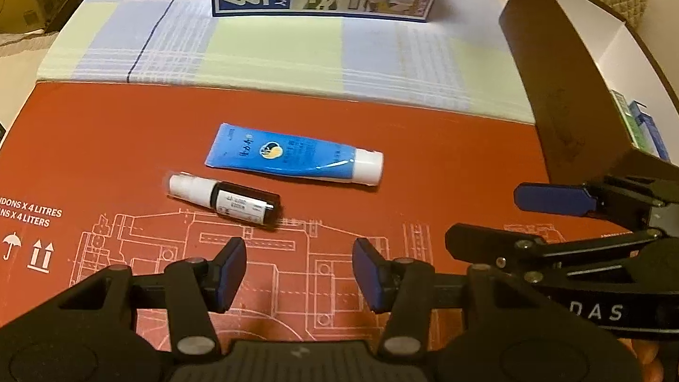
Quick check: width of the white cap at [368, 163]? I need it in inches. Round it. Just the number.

1

